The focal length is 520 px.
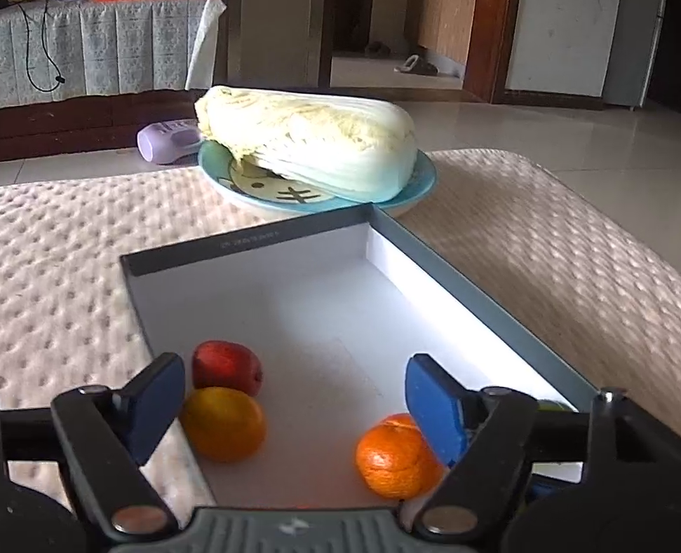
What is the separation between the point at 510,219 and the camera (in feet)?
1.50

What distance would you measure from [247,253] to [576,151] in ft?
7.45

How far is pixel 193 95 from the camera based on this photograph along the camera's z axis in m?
1.62

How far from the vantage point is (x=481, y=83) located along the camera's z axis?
8.561ft

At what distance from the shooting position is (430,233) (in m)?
0.42

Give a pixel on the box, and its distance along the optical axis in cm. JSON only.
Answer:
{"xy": [468, 291], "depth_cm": 29.5}

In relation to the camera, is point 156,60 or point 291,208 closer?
point 291,208

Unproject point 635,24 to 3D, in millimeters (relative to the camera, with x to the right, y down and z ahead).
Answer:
(1898, -1528, 2643)

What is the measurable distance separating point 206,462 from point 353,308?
0.14 meters

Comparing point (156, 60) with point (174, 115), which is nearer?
point (156, 60)

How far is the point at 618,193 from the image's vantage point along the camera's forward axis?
1.89 metres

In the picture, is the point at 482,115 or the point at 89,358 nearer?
the point at 89,358

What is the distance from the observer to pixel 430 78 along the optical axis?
2.89 metres

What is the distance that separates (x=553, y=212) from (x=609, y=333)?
17.9cm

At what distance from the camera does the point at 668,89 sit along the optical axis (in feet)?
10.68

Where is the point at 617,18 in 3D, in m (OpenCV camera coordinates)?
(1.719, -1.512, 2.575)

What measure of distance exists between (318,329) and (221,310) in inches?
2.36

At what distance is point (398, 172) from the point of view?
414mm
